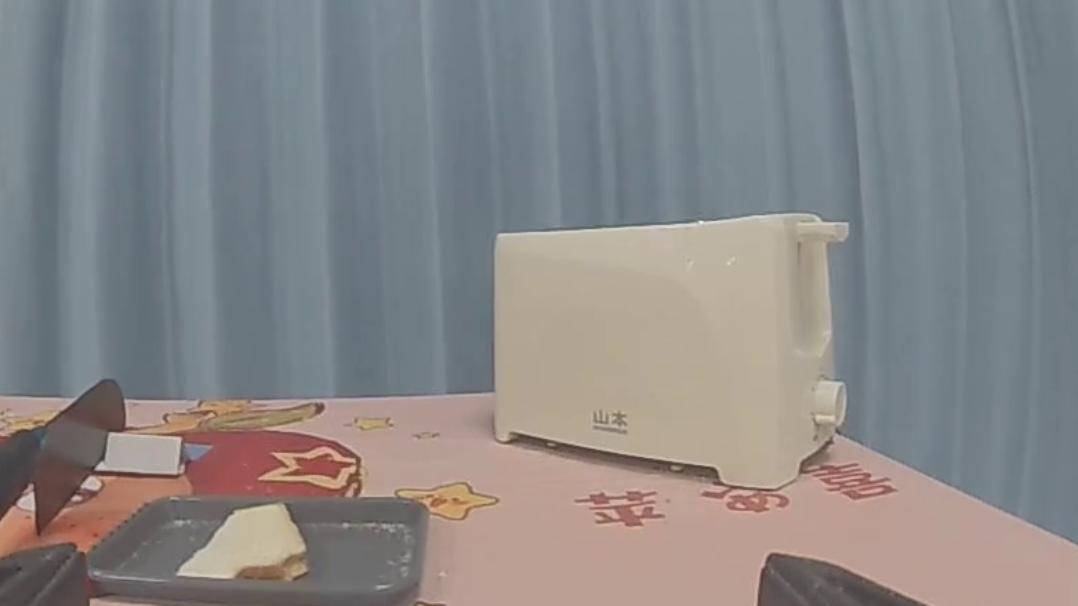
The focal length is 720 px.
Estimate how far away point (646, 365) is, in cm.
43.6
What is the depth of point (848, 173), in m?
1.219
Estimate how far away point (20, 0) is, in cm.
120.8
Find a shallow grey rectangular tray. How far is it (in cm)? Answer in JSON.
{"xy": [369, 544], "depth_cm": 34.6}
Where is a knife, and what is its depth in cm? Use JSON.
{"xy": [57, 456], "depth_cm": 36.4}
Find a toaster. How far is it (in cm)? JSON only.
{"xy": [682, 345], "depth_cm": 41.9}
